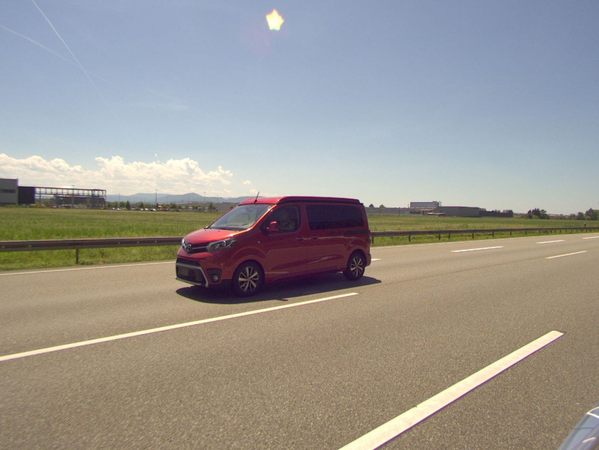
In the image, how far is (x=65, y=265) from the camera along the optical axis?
12.1 m

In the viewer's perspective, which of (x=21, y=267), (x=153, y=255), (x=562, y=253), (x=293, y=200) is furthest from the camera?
(x=562, y=253)

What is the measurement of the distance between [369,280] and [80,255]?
11251mm

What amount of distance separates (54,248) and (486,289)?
1234cm

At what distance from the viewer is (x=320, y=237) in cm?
880

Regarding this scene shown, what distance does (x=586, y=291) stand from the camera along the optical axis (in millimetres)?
8378

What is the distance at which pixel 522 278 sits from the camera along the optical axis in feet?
33.2

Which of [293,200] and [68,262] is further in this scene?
[68,262]

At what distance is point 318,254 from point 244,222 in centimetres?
179

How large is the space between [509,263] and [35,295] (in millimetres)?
13496

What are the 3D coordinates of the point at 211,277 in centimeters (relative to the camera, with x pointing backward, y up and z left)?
(-789, -102, 178)

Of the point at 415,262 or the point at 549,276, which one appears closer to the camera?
the point at 549,276

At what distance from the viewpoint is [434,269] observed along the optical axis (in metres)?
11.6

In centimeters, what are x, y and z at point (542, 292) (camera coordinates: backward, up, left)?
(-820, -131, -493)

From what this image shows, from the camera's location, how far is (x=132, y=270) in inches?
427

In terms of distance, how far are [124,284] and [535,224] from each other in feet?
166

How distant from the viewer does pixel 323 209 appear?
897cm

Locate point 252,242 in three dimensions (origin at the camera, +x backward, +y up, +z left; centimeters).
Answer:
(-765, -32, 92)

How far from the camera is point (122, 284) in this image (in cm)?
855

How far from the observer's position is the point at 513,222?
44673 mm

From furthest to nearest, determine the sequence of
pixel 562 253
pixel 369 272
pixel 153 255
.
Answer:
pixel 562 253, pixel 153 255, pixel 369 272

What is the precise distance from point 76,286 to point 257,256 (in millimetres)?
4086

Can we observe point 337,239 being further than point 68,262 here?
No
